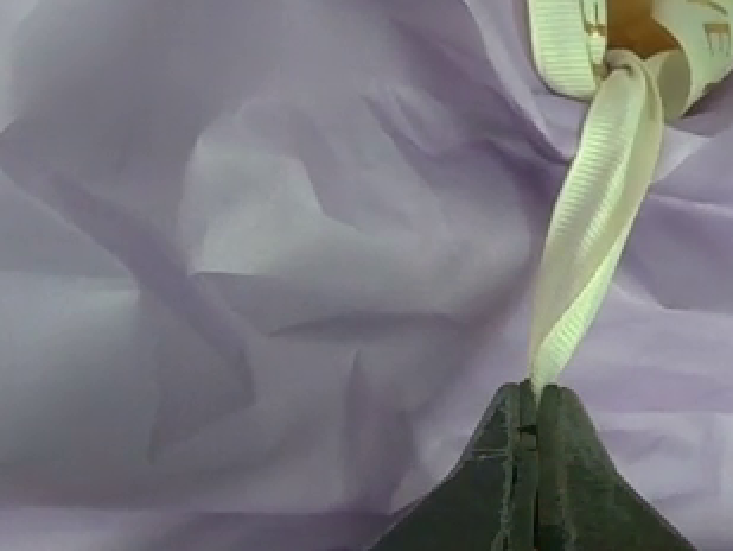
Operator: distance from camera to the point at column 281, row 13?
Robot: 19 cm
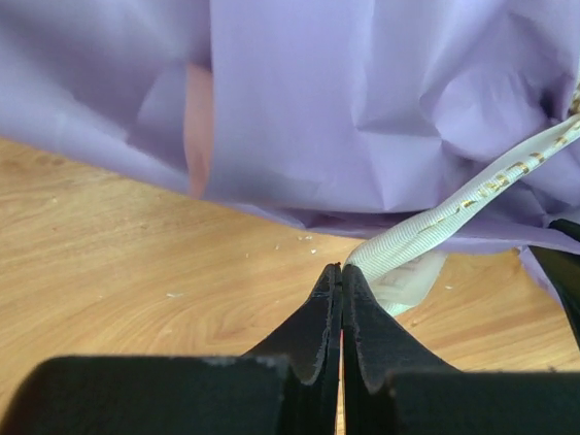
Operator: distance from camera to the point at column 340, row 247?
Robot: 22 cm
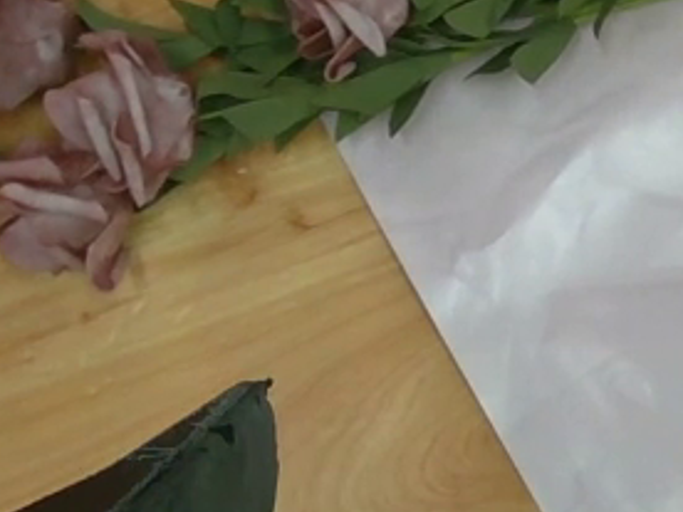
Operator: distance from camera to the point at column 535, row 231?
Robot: 35 cm
